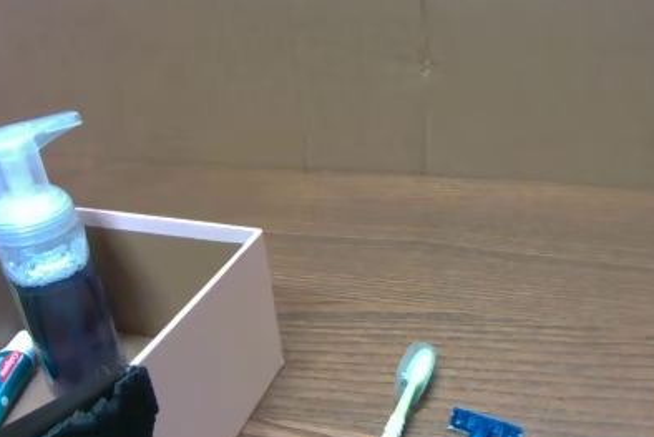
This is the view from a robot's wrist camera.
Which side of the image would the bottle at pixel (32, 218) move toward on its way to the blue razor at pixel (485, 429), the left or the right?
right
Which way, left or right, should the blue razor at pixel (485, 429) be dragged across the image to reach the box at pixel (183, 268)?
left
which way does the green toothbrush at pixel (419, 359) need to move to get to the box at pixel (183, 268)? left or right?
left
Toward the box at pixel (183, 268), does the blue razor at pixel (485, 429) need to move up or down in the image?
up
